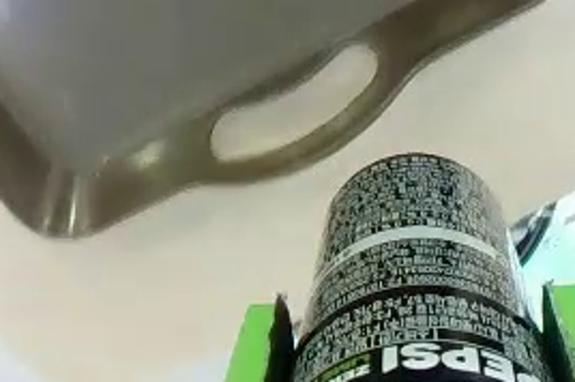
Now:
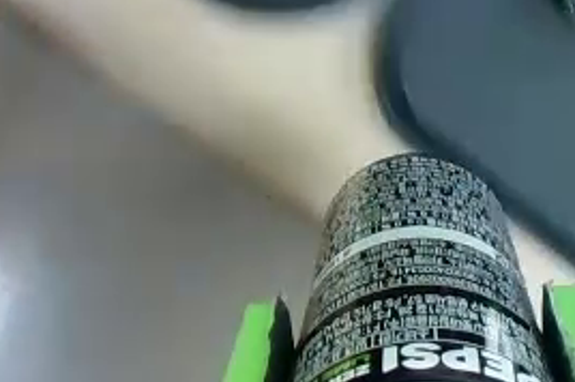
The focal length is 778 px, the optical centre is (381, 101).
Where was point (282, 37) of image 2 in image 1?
out of view
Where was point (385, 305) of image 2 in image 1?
on the gripper
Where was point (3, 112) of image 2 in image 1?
out of view
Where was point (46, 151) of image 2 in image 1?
out of view
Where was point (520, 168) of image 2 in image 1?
out of view
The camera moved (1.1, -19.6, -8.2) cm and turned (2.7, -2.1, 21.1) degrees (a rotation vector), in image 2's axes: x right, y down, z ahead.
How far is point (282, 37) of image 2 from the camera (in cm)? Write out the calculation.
Match in image 1: out of view, so can't triangulate
Depth ≈ 34.2 cm
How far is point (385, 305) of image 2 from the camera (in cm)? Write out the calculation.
Match in image 1: it moves with the camera, so can't triangulate
Depth ≈ 12.1 cm
